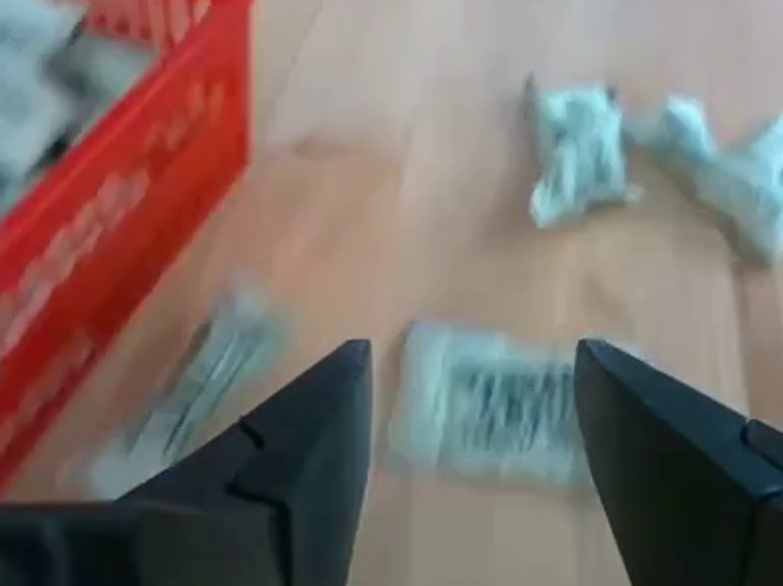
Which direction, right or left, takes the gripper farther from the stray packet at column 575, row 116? Left
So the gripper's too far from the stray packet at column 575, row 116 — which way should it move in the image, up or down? Up
